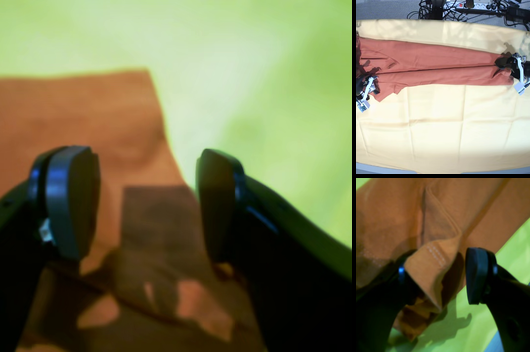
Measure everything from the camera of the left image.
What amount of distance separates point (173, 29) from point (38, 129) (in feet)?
0.276

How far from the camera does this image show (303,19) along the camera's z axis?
6.12 inches

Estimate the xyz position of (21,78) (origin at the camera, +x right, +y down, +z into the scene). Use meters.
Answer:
(-0.073, -0.046, 0.118)

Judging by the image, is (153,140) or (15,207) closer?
(15,207)

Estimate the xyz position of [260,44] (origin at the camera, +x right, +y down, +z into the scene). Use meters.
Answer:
(0.044, -0.070, 0.149)

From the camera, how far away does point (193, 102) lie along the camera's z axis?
14.1 cm

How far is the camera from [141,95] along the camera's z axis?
5.25 inches

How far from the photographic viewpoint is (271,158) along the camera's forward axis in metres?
0.154

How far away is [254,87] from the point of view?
0.149 metres

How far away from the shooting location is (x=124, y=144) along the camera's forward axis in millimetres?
132

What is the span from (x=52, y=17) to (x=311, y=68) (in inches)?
5.47

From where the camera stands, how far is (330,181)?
0.163 meters

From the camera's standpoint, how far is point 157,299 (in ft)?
0.430

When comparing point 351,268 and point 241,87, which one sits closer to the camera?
point 351,268

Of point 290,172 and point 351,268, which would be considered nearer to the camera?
point 351,268

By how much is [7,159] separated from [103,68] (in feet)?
0.211

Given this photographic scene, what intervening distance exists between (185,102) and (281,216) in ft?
0.277

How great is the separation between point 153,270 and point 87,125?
0.079 m

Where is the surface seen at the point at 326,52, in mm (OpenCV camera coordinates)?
(82, -69, 160)

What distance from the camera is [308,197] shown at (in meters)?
0.161

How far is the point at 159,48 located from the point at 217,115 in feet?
0.149
